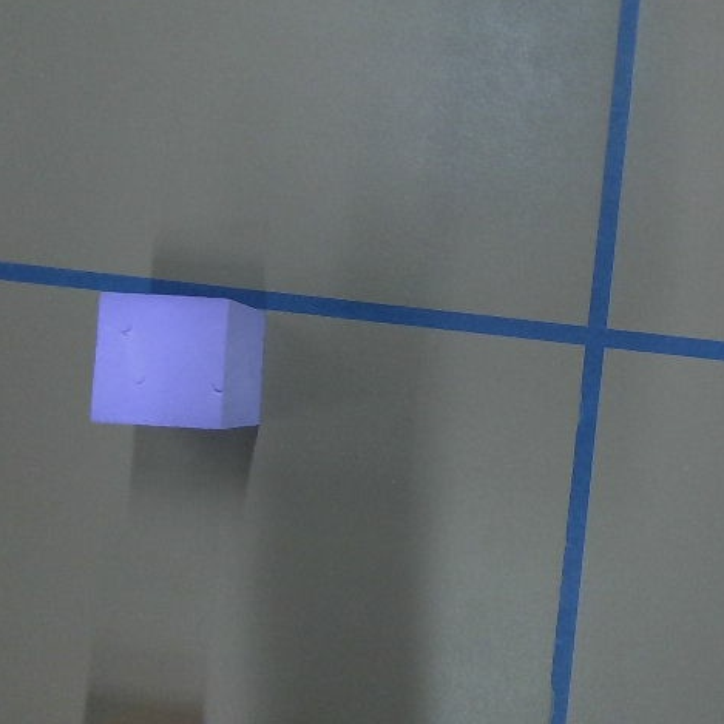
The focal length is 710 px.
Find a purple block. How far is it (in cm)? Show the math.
Position in the image: (179, 360)
Endpoints: (96, 356), (261, 366)
Size in pixels = √((261 - 96)² + (366 - 356)²) = 165 px
Actual size ≈ 7.9 cm
Depth = focal length × actual size / size in pixels = 710 × 7.9 / 165 = 34.0 cm
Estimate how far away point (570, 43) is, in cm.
39.3
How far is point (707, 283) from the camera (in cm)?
38.3
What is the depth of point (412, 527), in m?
0.38
